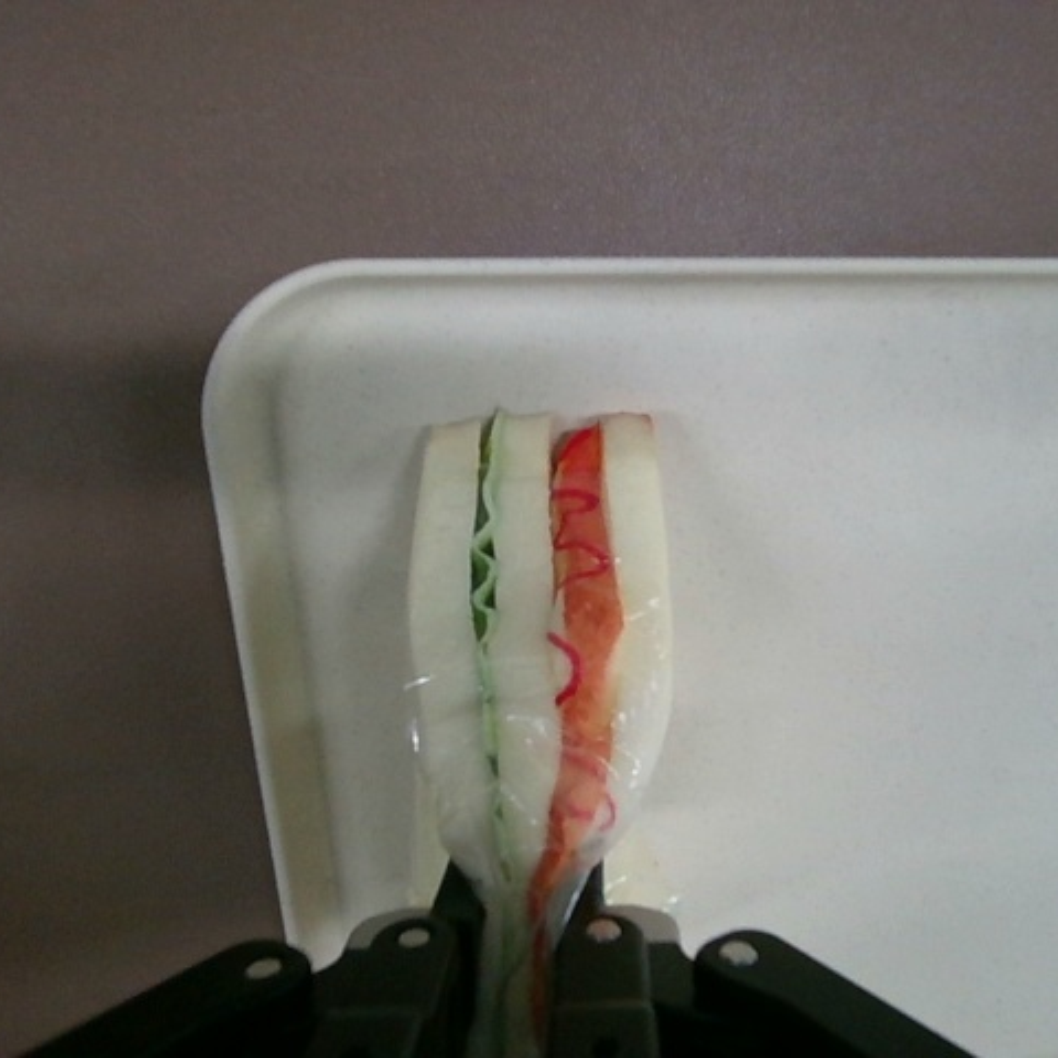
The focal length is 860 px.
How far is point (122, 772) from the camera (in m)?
0.204
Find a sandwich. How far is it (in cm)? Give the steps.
Position in the image: (538, 660)
Edge pixels: (415, 733), (664, 733)
Size in pixels = 664 - 415 = 249 px
Actual size ~ 4.1 cm
Distance = focal length * actual size / size in pixels = 860 * 4.1 / 249 = 14.2 cm
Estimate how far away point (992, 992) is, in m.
0.263
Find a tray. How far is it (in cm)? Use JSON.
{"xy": [995, 640], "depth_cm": 22.9}
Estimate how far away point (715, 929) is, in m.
0.240
